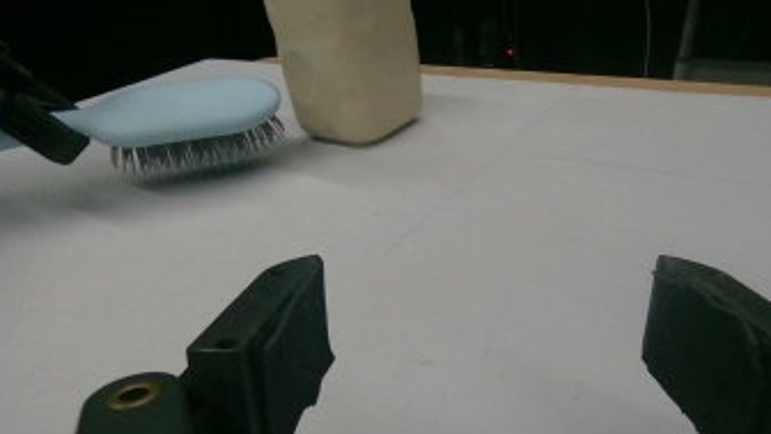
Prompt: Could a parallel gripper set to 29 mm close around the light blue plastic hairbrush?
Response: nope

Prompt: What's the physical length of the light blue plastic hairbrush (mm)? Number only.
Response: 108

